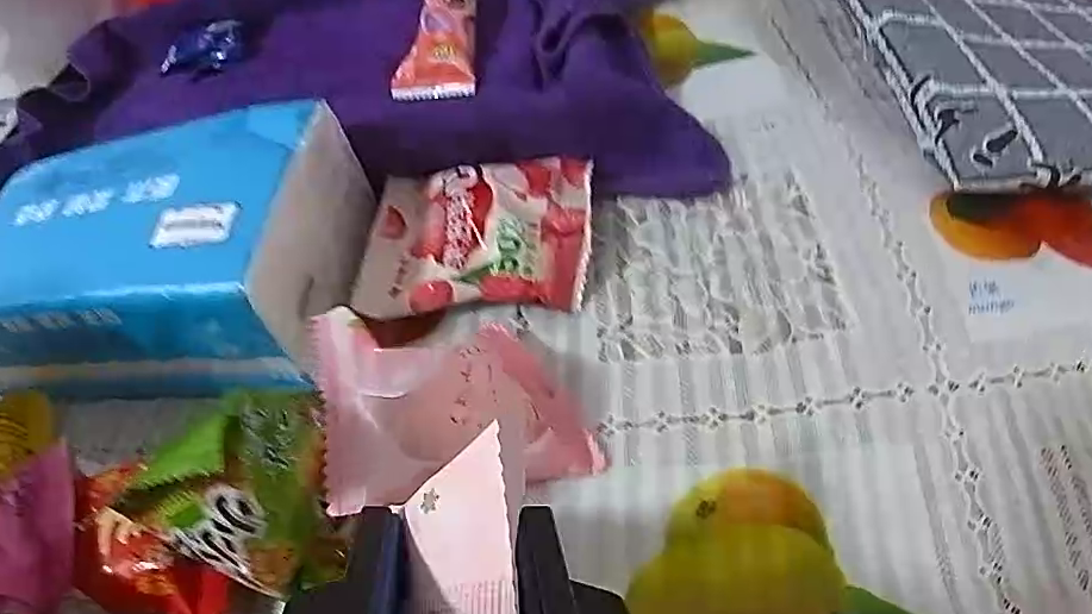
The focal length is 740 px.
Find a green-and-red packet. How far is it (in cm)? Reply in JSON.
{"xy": [201, 508], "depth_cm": 14.8}
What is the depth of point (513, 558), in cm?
10.0
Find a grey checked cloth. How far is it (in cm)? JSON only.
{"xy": [1024, 8], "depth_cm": 24.2}
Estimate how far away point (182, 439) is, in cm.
15.3
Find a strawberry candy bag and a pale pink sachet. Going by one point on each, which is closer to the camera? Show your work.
Strawberry candy bag: at (475, 237), depth ≈ 22.4 cm
Pale pink sachet: at (460, 605), depth ≈ 10.1 cm
Depths: 10.1 < 22.4
Closer to the camera: pale pink sachet
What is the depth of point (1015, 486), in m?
0.147
